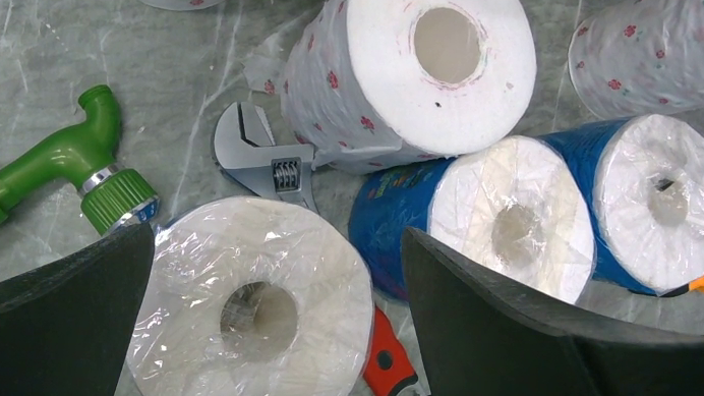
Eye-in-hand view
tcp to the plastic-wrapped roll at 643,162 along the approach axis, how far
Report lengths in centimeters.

9.9cm from the fingertips.

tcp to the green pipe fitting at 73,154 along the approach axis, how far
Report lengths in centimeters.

8.4cm from the fingertips.

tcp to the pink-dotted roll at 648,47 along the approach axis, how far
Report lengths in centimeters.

21.0cm from the fingertips.

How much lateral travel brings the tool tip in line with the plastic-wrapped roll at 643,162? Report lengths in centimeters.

Should be 22.0cm right.

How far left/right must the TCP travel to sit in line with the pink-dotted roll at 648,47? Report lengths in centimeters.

It comes to 27.4cm right.

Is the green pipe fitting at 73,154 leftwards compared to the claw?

Yes.

